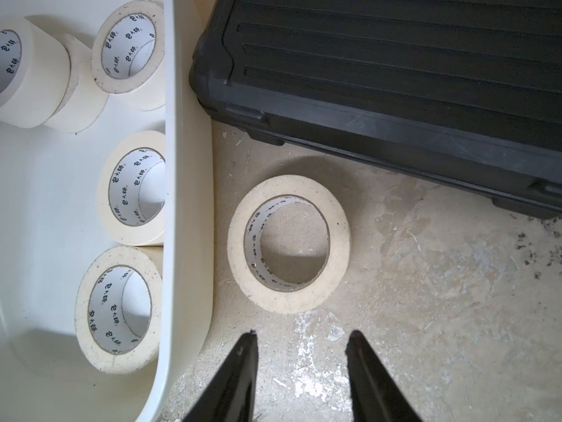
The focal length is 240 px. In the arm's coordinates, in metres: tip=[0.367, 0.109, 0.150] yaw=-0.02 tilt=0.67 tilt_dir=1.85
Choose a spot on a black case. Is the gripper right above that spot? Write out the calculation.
Black case: pixel (482, 97)
Where the gripper would land: (329, 299)
Error right in the picture ≈ 0.105 m
Error up in the picture ≈ 0.125 m
Picture right, in the arm's axes = (cos(yaw), sin(yaw)) = (cos(-0.02), sin(-0.02)) = (1.000, -0.020)
Picture up, in the arm's axes = (-sin(yaw), cos(yaw)) = (0.020, 1.000)
Move = error right × picture right + error up × picture up = 0.105 × (1.000, -0.020) + 0.125 × (0.020, 1.000) = (0.107, 0.123) m
Target = tip + move = (0.367, 0.109) + (0.107, 0.123) = (0.474, 0.232) m
Distance to move = √(0.107² + 0.123²) = 0.163 m
Lined up (within 0.02 m)? 0.163 ≥ 0.02, so no
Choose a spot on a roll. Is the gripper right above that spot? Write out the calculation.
Roll: pixel (281, 296)
Where the gripper would land: (329, 299)
Error right in the picture ≈ -0.042 m
Error up in the picture ≈ 0.000 m
Picture right, in the arm's axes = (cos(yaw), sin(yaw)) = (cos(-0.02), sin(-0.02)) = (1.000, -0.020)
Picture up, in the arm's axes = (-sin(yaw), cos(yaw)) = (0.020, 1.000)
Move = error right × picture right + error up × picture up = -0.042 × (1.000, -0.020) + 0.000 × (0.020, 1.000) = (-0.042, 0.001) m
Target = tip + move = (0.367, 0.109) + (-0.042, 0.001) = (0.325, 0.110) m
Distance to move = √((-0.042)² + 0.001²) = 0.042 m
Lined up (within 0.02 m)? 0.042 ≥ 0.02, so no
